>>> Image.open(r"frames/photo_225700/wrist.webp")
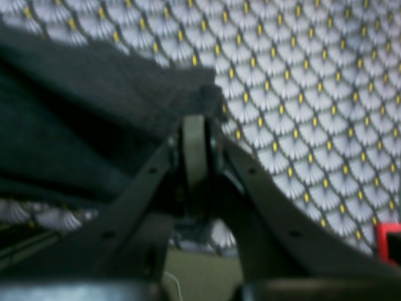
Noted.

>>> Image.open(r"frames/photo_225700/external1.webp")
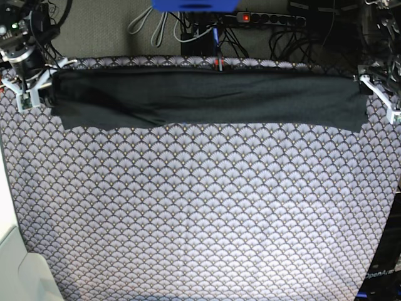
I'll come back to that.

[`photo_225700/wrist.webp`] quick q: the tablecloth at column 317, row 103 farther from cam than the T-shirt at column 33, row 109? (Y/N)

Y

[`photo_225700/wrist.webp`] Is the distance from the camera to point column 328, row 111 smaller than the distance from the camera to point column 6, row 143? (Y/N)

N

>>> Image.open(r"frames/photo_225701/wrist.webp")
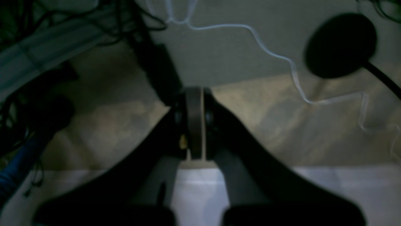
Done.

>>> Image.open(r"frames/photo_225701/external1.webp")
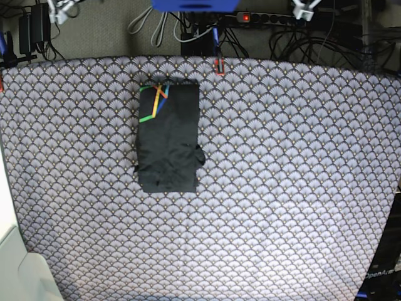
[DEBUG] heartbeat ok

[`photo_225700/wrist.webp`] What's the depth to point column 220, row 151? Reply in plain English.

Point column 220, row 151 sits 97mm from the camera.

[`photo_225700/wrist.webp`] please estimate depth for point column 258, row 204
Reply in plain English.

The distance between the lens and point column 258, row 204 is 68mm.

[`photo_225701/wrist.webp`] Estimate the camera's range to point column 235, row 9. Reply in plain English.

Point column 235, row 9 has a depth from the camera of 222mm.

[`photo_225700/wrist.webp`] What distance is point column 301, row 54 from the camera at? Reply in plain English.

Measured from the camera, point column 301, row 54 is 254mm away.

